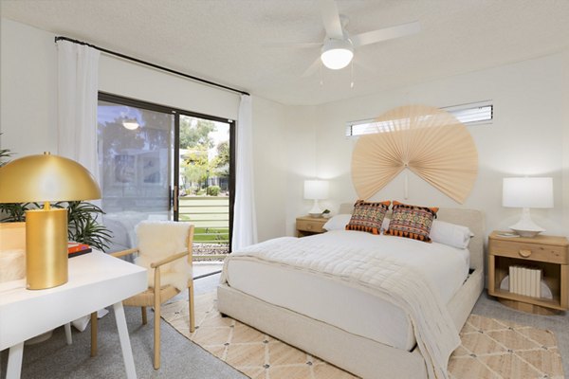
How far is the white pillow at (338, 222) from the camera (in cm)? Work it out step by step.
Opposite edges: (323, 228), (351, 215)
Physical size ≈ 41.7 cm
Size in pixels = sqrt((351 - 323)^2 + (228 - 215)^2) = 31 px
Focal length ≈ 300 px
Distance from the camera = focal length * physical size / size in pixels = 300 * 41.7 / 31 = 403.5 cm
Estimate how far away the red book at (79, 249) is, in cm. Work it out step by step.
Opposite edges: (67, 249), (91, 249)
Physical size ≈ 14.6 cm
Size in pixels = 91 - 67 = 24 px
Distance from the camera = focal length * physical size / size in pixels = 300 * 14.6 / 24 = 182.5 cm
